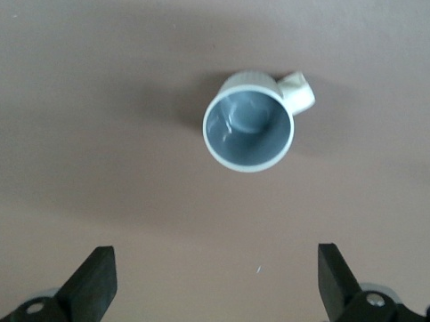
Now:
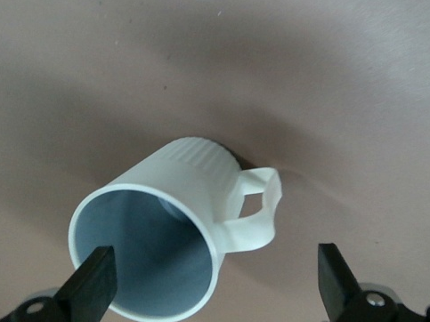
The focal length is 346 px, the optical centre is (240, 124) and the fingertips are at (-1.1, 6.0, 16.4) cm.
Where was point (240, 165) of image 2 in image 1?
[275, 78]
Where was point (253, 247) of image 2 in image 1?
[305, 107]
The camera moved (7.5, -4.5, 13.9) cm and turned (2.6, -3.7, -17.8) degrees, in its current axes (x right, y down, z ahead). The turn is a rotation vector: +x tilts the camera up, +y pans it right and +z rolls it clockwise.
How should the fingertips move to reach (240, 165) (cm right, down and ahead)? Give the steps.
Match in image 1: (275, 78)
Lens distortion: small
Without the rotation = (275, 78) rotated by (-2.6, 3.7, 17.8) degrees = (307, 110)
Disparity in x = 307 - 240 = 67 px
Pixels from centre = 307 - 240 = 67 px
Depth = (focal length · move right - pixels from centre · move ahead) / disparity = (346 · 7.5 - 67 · 13.9) / 67 = (2595 - 931.3) / 67 = 1663.7 / 67 = 24.8 cm
Right of the camera = (x - centre x) · depth / focal length = (240 - 240) · 24.8 / 346 = 0.0 cm
Down from the camera = (y - centre y) · depth / focal length = (165 - 124) · 24.8 / 346 = 2.9 cm
Offset = (right, down, depth) - fingertips = (0.0, 2.9, 24.8) - (-1.1, 6.0, 16.4) = (1.1, -3.1, 8.4) cm
Between the fingers? no
